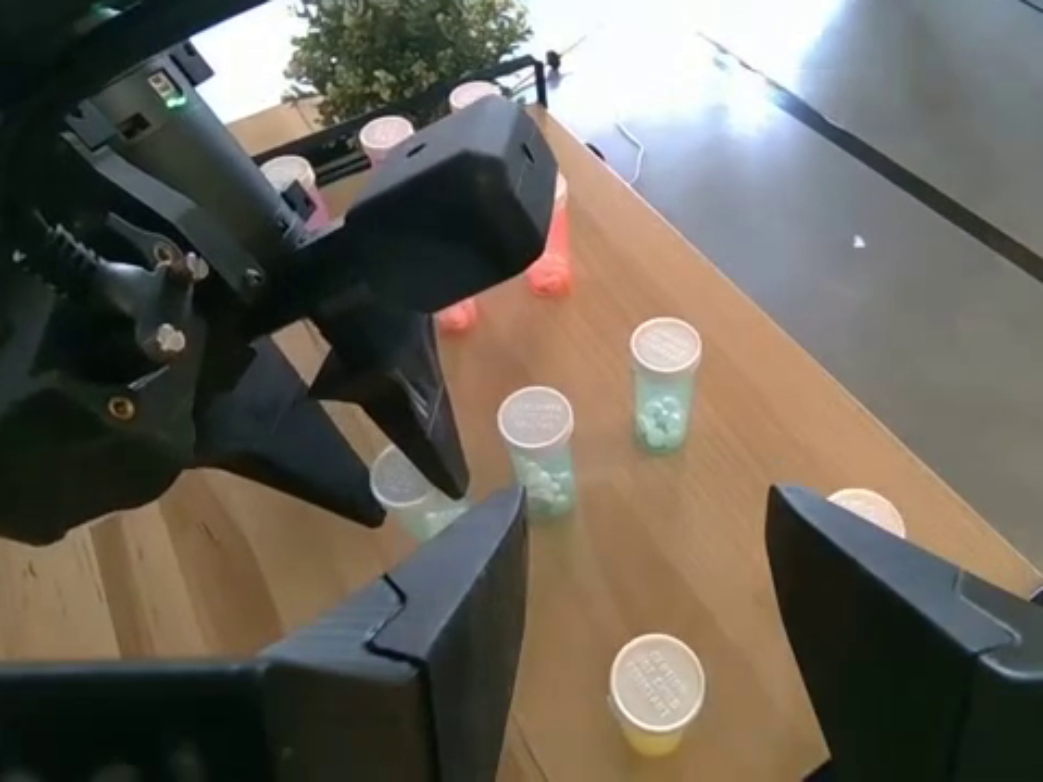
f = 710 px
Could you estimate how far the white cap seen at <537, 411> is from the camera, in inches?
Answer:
9.8 in
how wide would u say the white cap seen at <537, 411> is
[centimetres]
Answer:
2.6 cm
